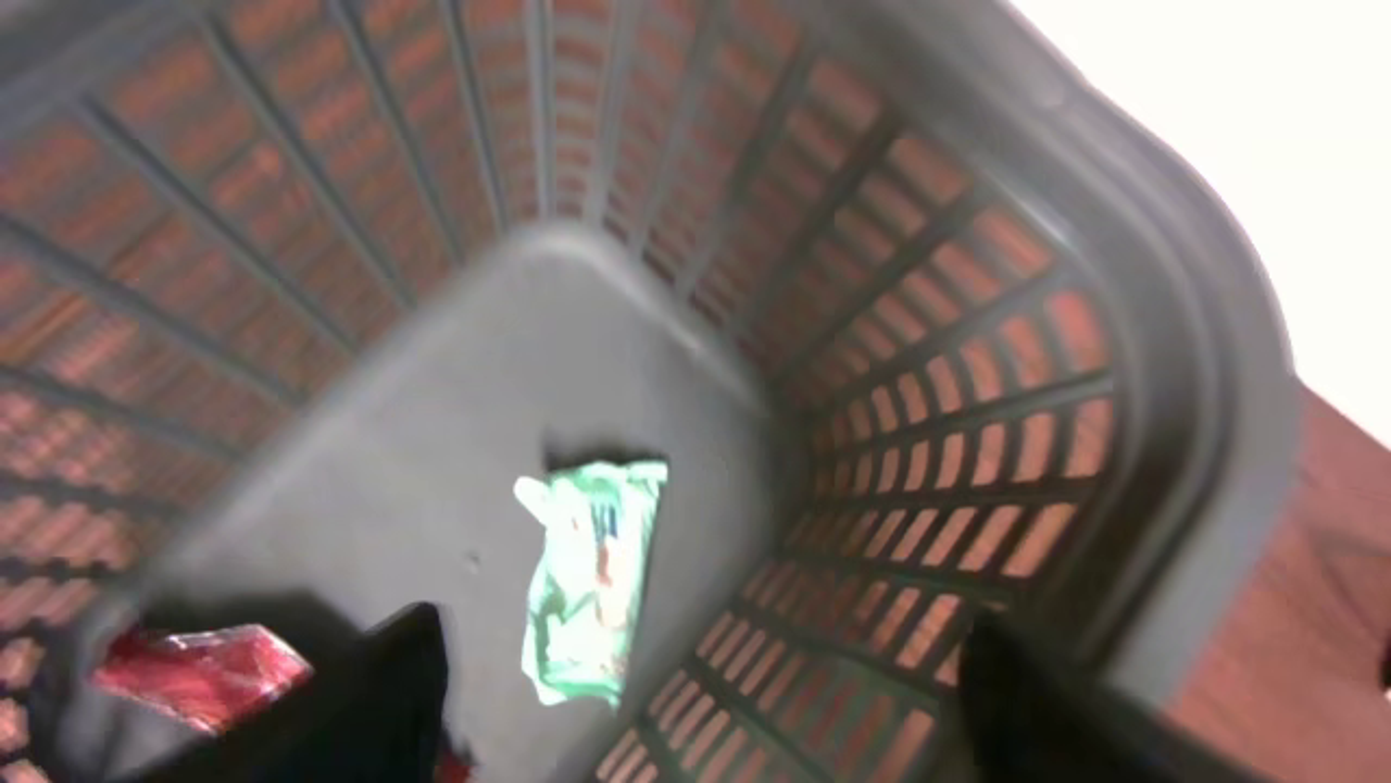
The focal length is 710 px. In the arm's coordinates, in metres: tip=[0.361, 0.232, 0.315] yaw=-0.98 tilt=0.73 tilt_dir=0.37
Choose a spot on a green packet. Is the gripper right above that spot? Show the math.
Green packet: pixel (592, 501)
Spot straight below the gripper: (593, 595)
Offset right in the picture: about -0.002 m
Offset up in the picture: about 0.045 m
Picture right, in the arm's axes = (cos(yaw), sin(yaw)) = (cos(-0.98), sin(-0.98)) = (0.557, -0.830)
Picture up, in the arm's axes = (-sin(yaw), cos(yaw)) = (0.830, 0.557)
Move = offset right * picture right + offset up * picture up = -0.002 * (0.557, -0.830) + 0.045 * (0.830, 0.557) = (0.036, 0.027) m
Goal = tip + move = (0.361, 0.232) + (0.036, 0.027) = (0.397, 0.259) m
Distance to move = sqrt(0.036^2 + 0.027^2) = 0.045 m
Lined up (within 0.02 m)? 0.045 >= 0.02, so no
